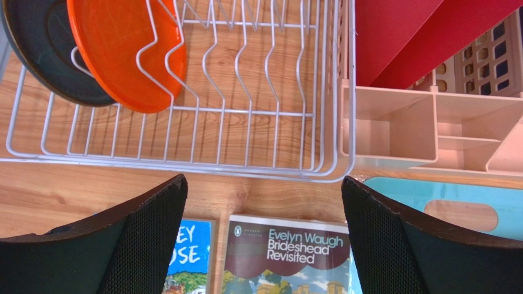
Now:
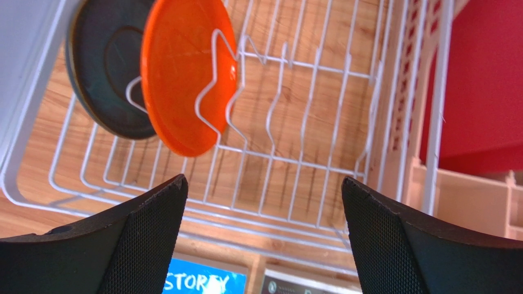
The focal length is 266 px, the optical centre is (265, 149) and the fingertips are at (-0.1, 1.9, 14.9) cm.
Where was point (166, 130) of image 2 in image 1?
[117, 91]
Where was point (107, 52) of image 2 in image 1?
[46, 20]
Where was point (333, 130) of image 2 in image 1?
[282, 83]
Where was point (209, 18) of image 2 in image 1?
out of view
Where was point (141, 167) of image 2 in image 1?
[105, 140]
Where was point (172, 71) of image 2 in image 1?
[111, 36]
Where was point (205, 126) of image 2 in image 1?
[156, 87]
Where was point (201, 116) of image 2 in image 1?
[148, 74]
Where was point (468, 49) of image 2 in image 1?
out of view
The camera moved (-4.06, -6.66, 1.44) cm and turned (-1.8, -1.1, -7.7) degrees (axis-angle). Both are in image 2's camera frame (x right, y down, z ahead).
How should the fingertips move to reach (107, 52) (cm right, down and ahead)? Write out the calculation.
Match in image 1: (46, 20)
Lens distortion: small
Without the rotation = (46, 20) rotated by (1.8, 1.1, 7.7) degrees = (70, -17)
Parallax in y = -17 - 52 = -69 px
Pixels from centre = -17 - 149 = -166 px
Depth = (focal length * move down - pixels from centre * move ahead) / parallax = (266 * (-6.66) - (-166) * 1.44) / (-69) = (-1771.56 - (-239.04)) / (-69) = -1532.52 / (-69) = 22.2 cm
Right of the camera: about -13.3 cm
Down from the camera: about -8.2 cm
From the fingertips = (right, down, depth) - fingertips = (-13.3, -8.2, 22.2) - (-0.1, 1.9, 14.9) = (-13.2, -10.1, 7.3) cm
If I closed now, would that point be between the fingertips? no
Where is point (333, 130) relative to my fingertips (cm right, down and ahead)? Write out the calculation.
Match in image 1: (282, 83)
Lens distortion: small
Without the rotation = (282, 83) rotated by (1.8, 1.1, 7.7) degrees = (297, 77)
Parallax in y = 77 - 130 = -53 px
Pixels from centre = 77 - 149 = -72 px
Depth = (focal length * move down - pixels from centre * move ahead) / parallax = (266 * (-6.66) - (-72) * 1.44) / (-53) = (-1771.56 - (-103.68)) / (-53) = -1667.88 / (-53) = 31.5 cm
Right of the camera = (x - centre x) * depth / focal length = (333 - 265) * 31.5 / 266 = 8.1 cm
Down from the camera = (y - centre y) * depth / focal length = (130 - 149) * 31.5 / 266 = -2.2 cm
From the fingertips = (right, down, depth) - fingertips = (8.1, -2.2, 31.5) - (-0.1, 1.9, 14.9) = (8.2, -4.1, 16.6) cm
If I closed now, would that point be between the fingertips? no
